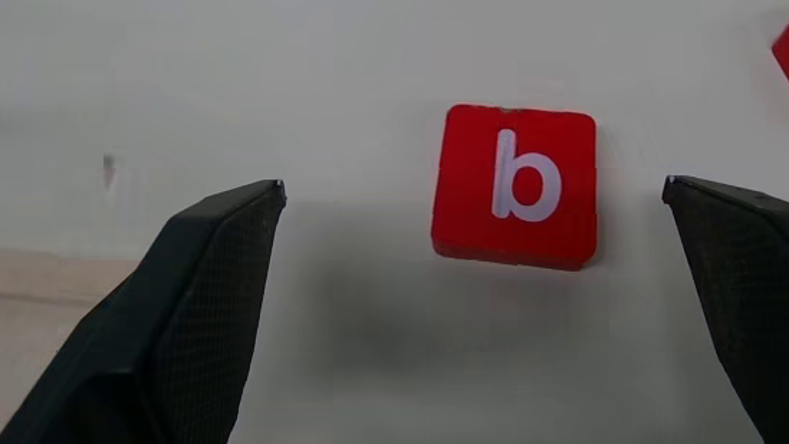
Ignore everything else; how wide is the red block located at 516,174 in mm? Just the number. 32
